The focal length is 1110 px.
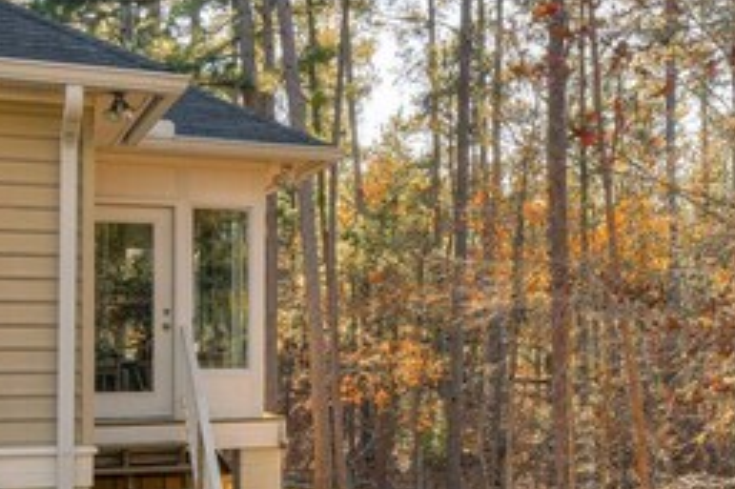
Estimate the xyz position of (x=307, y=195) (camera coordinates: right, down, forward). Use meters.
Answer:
(-0.78, -0.65, 15.55)

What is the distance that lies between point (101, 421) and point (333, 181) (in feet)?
34.6

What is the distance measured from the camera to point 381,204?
78.4 ft

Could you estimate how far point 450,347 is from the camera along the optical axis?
21391 mm

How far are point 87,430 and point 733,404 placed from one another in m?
8.91

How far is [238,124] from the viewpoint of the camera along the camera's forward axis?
1018 centimetres

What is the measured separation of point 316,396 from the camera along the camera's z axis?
16.0 meters

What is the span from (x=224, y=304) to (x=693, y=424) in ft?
34.4

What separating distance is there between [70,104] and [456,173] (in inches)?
549

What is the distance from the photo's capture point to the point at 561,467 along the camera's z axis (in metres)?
11.7

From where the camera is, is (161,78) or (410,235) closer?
(161,78)

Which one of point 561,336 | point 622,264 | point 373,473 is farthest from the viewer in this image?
point 373,473

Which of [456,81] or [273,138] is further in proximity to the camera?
[456,81]

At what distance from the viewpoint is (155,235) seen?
9731 mm

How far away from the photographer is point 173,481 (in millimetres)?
9338

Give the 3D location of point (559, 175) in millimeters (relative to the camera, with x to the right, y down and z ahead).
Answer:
(2073, -740, 11882)

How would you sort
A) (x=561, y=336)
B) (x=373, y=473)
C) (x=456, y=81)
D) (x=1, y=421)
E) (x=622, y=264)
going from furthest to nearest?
1. (x=373, y=473)
2. (x=456, y=81)
3. (x=622, y=264)
4. (x=561, y=336)
5. (x=1, y=421)

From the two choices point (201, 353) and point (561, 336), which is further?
point (561, 336)

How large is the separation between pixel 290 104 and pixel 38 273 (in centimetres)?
863

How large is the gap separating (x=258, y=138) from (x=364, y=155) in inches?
646

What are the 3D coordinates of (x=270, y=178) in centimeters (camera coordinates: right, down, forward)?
(-83, -57, 1008)

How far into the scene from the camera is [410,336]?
2270 cm

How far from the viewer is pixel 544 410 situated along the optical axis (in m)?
20.4
